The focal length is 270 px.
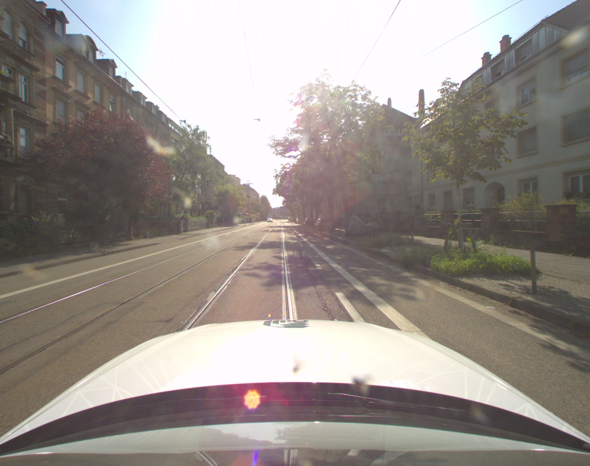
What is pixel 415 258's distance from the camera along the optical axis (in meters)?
8.42

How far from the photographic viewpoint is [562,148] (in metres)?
15.1

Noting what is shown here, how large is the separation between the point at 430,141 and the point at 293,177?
36.7 metres

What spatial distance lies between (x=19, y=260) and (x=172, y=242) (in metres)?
9.23

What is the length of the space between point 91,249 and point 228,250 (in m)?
7.38

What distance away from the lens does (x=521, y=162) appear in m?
17.7

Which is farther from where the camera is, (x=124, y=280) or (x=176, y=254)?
(x=176, y=254)

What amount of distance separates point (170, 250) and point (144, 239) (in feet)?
29.9

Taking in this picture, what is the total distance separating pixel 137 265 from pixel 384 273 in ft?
25.8

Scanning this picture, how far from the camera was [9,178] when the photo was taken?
1420cm

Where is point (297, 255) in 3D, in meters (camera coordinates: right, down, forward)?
(0.05, 0.87, 10.98)

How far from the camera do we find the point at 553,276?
650 centimetres

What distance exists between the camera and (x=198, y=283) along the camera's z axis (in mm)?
6498

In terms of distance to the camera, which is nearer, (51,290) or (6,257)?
(51,290)

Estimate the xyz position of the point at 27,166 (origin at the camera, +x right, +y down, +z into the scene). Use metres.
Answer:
(-15.42, -3.75, 14.81)

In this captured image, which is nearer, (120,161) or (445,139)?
(445,139)

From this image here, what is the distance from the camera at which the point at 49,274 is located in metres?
7.97

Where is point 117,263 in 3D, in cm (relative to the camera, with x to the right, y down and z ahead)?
(-641, 108, 969)

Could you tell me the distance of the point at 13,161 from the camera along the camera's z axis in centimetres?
1432

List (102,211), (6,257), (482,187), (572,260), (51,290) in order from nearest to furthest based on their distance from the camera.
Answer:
(51,290)
(572,260)
(6,257)
(102,211)
(482,187)

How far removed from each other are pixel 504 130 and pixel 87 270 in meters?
13.0

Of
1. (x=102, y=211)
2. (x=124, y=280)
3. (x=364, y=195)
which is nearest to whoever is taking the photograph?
(x=124, y=280)

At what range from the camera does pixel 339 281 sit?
671 cm
